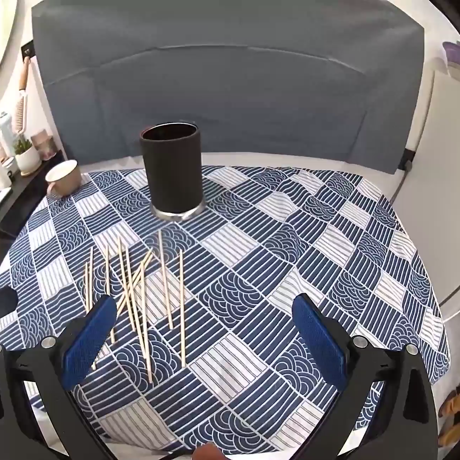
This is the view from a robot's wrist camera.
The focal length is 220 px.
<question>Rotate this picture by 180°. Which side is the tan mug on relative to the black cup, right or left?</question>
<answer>Right.</answer>
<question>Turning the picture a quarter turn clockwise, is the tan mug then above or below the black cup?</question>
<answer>Above.</answer>
